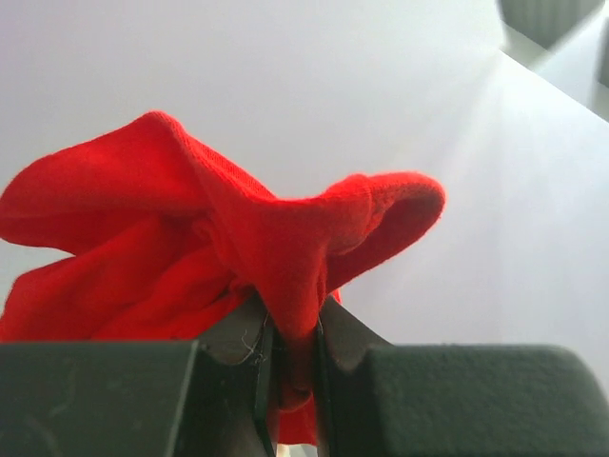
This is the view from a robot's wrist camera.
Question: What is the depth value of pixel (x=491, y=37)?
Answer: 75.8 centimetres

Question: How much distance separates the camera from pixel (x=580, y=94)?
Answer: 127.4 centimetres

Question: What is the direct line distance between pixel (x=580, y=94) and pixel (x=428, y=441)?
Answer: 165.4 centimetres

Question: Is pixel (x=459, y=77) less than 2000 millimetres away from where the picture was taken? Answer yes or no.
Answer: yes

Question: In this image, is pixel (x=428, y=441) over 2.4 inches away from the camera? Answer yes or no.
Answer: no

